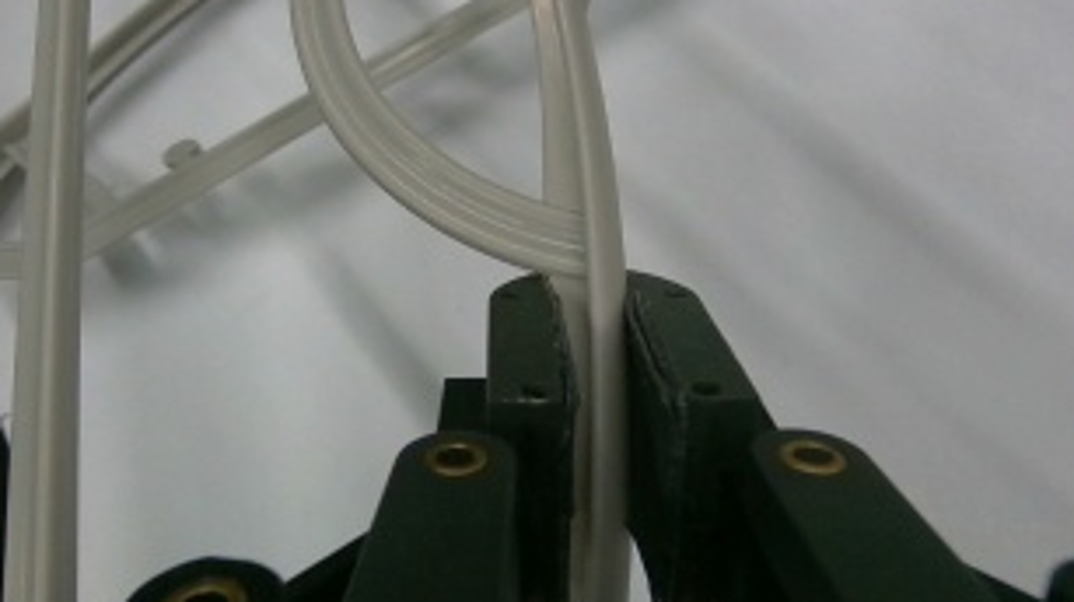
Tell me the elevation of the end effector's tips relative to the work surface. Approx. 6.3 centimetres.
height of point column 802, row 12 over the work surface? Approx. 0.0 centimetres.
